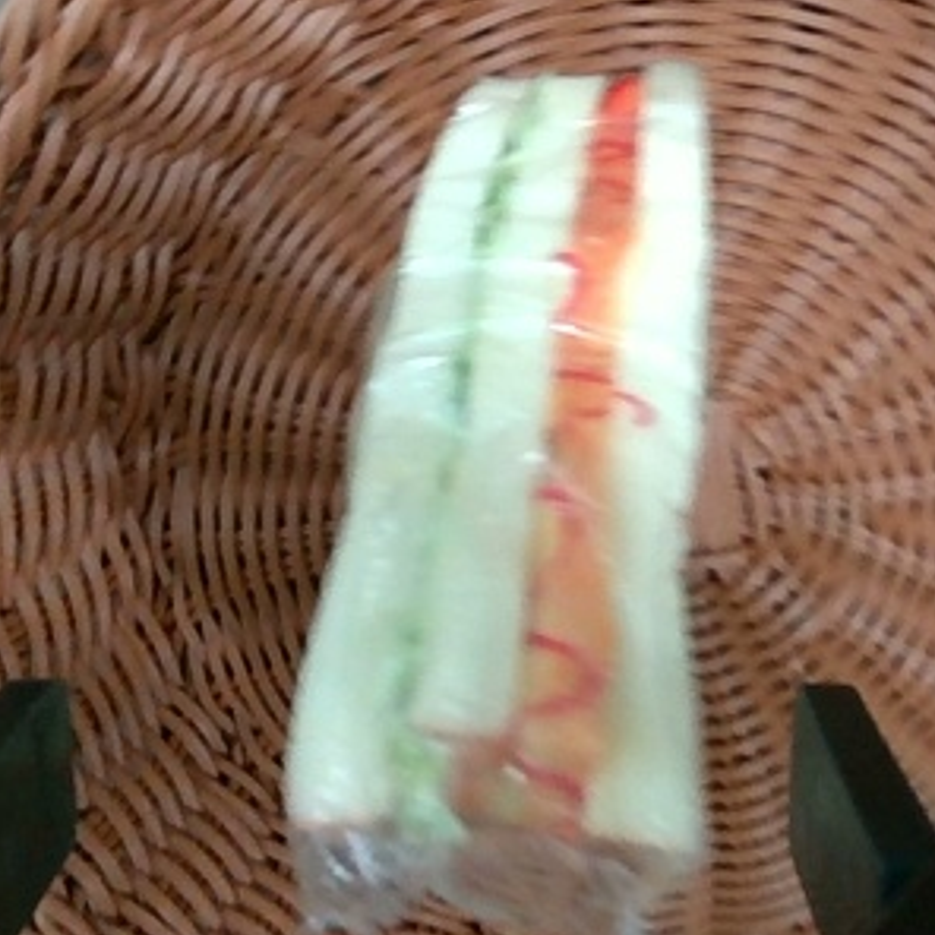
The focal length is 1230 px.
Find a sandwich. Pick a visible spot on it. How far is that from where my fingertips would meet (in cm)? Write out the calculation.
Where the fingertips would meet: at (442, 702), depth ≈ 16.3 cm
Sandwich: at (525, 516), depth ≈ 16.3 cm
Forward = object depth − fingertip depth = 16.3 − 16.3 = 0.0 cm
Right of the fingertips ≈ 1.1 cm
Down from the fingertips ≈ -2.5 cm
Distance = √(forward² + right² + down²) = √(0.0² + 1.1² + (-2.5)²) = 2.7 cm
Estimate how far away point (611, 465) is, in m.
0.171
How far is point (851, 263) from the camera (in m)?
0.251
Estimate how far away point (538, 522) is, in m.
0.162
